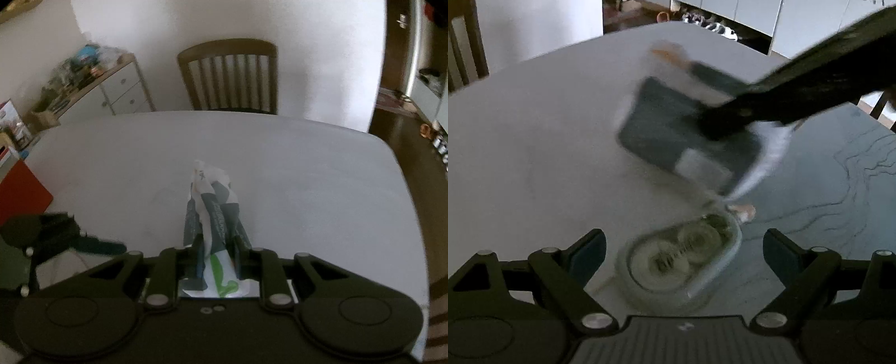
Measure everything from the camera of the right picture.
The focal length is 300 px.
How far back from the lens is the spot at 702,115? Use millimeters. Tell me briefly.
Somewhere near 156 mm.
what is distance of the spot at 481,198 to the camera
Use millimeters. Tell me briefly.
Somewhere near 182 mm.
Estimate the distance between the camera and the spot at 593,354. Use millimeters. Answer in a sentence.
It's roughly 49 mm from the lens.
Say the depth of the spot at 613,128. Use millimeters. Tell me briefly.
Maybe 236 mm.
please estimate depth for the spot at 698,12
Use millimeters. Tell me briefly.
Around 2119 mm.
